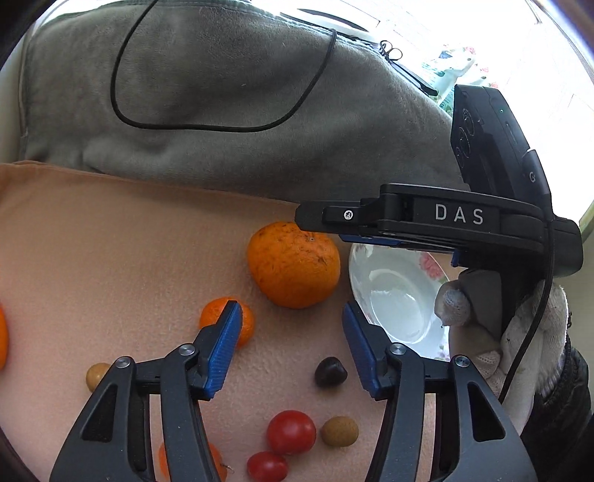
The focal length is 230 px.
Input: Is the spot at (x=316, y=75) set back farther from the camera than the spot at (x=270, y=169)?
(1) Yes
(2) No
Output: (2) No
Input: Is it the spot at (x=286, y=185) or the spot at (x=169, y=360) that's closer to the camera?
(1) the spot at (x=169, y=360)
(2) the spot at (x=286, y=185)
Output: (1) the spot at (x=169, y=360)
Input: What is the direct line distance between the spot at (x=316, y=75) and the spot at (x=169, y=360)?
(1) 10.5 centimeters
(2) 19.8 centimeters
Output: (2) 19.8 centimeters
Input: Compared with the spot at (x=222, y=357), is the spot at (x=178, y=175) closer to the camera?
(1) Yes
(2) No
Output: (2) No
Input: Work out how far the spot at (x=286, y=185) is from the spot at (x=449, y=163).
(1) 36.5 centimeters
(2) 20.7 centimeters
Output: (2) 20.7 centimeters
